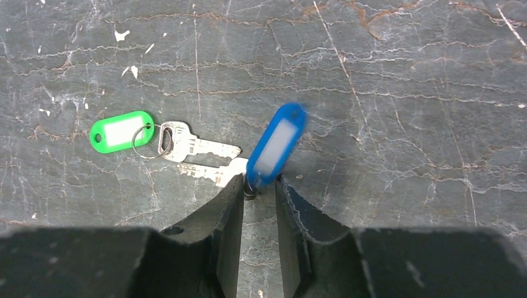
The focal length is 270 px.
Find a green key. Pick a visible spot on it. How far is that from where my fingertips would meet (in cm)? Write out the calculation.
Where the fingertips would meet: pixel (259, 180), depth ≈ 15.0 cm
Green key: pixel (112, 131), depth ≈ 17.0 cm
Forward = object depth - fingertip depth = 17.0 - 15.0 = 2.0 cm
Right of the fingertips ≈ -9.4 cm
Down from the fingertips ≈ -2.8 cm
Straight-line distance = √(forward² + right² + down²) = √(2.0² + (-9.4)² + (-2.8)²) = 10.0 cm
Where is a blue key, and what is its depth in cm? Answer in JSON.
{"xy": [273, 149], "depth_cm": 13.8}
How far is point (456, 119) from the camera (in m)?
0.136
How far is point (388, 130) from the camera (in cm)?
14.3
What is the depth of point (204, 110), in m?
0.162
